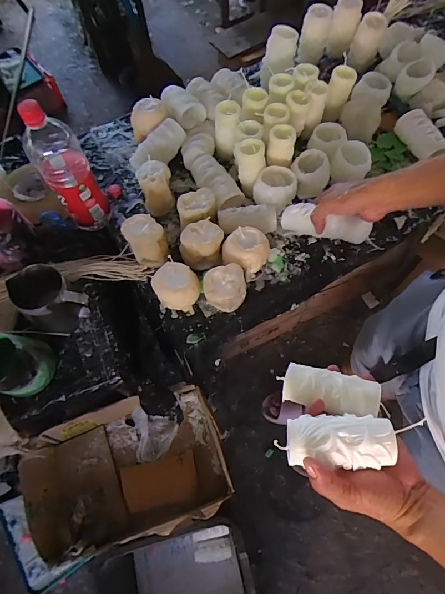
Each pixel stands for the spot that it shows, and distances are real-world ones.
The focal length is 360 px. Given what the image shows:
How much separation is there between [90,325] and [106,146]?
1.547 feet

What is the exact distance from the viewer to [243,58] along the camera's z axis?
1997 mm

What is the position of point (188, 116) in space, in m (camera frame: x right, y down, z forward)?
(-0.076, -0.405, 0.813)

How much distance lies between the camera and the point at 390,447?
1.212ft

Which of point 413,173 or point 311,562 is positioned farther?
point 311,562

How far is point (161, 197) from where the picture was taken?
2.391 ft

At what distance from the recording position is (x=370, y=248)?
2.253 feet

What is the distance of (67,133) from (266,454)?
43.39 inches

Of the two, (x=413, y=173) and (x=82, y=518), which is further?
(x=82, y=518)

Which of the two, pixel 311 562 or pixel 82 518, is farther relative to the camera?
pixel 311 562

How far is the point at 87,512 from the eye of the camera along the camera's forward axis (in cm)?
98.3

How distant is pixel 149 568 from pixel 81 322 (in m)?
0.870

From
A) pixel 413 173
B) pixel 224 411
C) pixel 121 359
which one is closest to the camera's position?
pixel 413 173

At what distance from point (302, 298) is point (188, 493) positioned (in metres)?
0.654

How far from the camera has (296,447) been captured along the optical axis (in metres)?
0.379

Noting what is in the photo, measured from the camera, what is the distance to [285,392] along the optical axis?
1.463 ft

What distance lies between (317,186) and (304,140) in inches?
5.60

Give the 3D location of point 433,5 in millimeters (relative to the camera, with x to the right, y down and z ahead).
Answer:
(593, -819, 1021)

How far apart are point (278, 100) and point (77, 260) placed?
522mm

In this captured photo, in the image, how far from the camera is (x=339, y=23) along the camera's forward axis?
0.867 metres

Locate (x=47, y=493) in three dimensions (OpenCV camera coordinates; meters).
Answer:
(-0.487, 0.549, 1.013)

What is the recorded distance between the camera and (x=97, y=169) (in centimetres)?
84.4

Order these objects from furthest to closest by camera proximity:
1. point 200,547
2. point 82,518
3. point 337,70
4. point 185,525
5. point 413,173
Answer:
point 200,547, point 82,518, point 185,525, point 337,70, point 413,173
